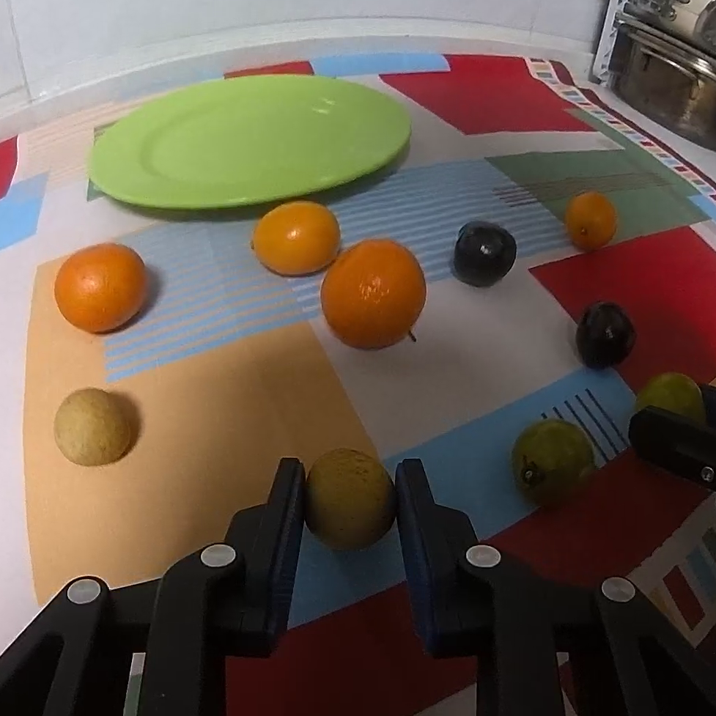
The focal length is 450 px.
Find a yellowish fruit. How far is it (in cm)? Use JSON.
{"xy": [348, 486], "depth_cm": 11.0}
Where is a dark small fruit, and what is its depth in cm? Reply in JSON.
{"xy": [486, 248], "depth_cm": 18.3}
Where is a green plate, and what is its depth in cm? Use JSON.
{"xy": [251, 139], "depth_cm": 28.1}
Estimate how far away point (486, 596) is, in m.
0.070
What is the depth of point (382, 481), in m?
0.114
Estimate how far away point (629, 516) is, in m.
0.131
